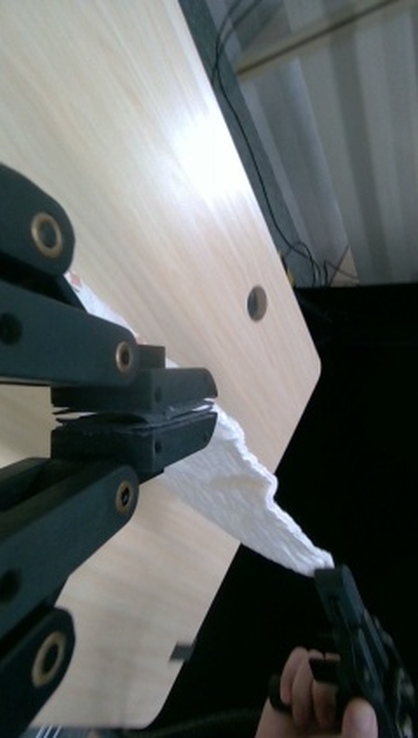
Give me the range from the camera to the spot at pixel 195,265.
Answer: 426mm
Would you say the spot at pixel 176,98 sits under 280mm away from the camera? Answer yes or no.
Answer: no
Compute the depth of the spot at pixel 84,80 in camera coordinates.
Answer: 303mm
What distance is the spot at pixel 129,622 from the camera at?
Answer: 425mm
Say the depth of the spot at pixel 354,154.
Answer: 1464mm
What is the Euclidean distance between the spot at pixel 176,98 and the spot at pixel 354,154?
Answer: 1370mm
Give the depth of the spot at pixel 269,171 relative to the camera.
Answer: 1630mm
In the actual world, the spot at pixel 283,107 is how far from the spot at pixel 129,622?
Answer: 1711mm
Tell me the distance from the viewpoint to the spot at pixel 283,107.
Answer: 1460mm
